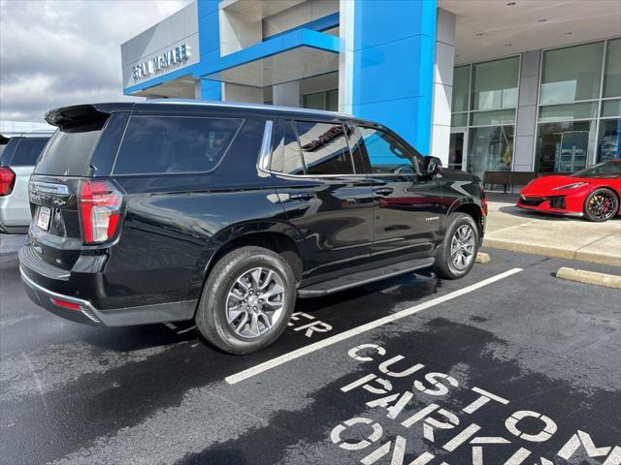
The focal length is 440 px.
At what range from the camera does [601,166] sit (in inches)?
408

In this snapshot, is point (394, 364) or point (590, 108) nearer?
point (394, 364)

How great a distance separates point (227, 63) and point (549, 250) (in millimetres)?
11477

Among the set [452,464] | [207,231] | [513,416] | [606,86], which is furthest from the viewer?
[606,86]

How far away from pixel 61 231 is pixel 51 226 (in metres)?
0.19

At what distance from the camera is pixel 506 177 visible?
16.1 m

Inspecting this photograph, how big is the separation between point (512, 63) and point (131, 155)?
17307 mm

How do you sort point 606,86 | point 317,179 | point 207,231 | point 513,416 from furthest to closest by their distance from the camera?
point 606,86 → point 317,179 → point 207,231 → point 513,416

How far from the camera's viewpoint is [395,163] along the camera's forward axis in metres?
4.94

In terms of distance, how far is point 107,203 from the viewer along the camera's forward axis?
9.54ft

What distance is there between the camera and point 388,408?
2834 millimetres

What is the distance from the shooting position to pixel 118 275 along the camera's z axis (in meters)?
2.95

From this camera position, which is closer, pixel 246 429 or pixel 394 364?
pixel 246 429

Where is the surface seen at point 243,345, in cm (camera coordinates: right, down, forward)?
(-54, 91, 354)

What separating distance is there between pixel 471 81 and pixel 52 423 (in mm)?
18783

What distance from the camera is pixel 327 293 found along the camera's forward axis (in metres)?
3.99

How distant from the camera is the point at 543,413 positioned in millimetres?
2775

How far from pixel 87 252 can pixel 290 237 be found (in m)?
1.55

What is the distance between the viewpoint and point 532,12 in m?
11.7

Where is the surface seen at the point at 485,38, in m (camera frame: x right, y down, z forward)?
(5.63, -6.26, 14.16)

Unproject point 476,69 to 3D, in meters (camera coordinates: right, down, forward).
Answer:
(6.72, -6.60, 17.78)

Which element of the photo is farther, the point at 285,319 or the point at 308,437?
the point at 285,319

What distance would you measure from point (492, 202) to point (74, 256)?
513 inches
